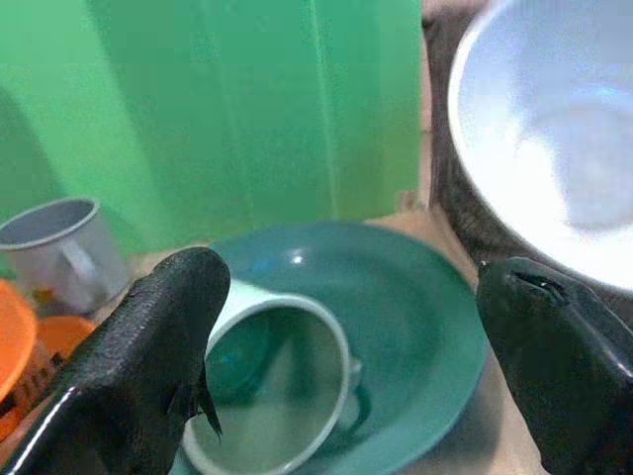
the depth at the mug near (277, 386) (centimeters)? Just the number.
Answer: 22.6
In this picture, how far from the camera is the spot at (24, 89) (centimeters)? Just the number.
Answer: 31.8
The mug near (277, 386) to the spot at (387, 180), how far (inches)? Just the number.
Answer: 8.8
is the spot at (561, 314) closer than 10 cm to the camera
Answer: Yes
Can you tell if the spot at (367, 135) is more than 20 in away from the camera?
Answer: No
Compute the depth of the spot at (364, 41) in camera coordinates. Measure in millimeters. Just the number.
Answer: 318
